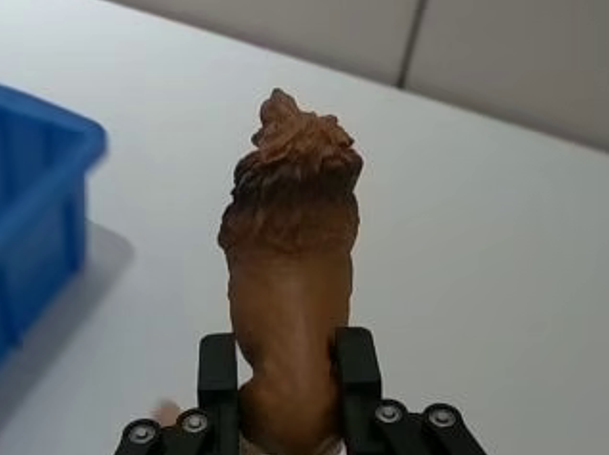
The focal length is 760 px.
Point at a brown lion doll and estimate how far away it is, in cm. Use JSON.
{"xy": [290, 220], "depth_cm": 16.7}
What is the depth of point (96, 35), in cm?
51.5
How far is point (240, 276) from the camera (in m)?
0.170
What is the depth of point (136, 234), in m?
0.372
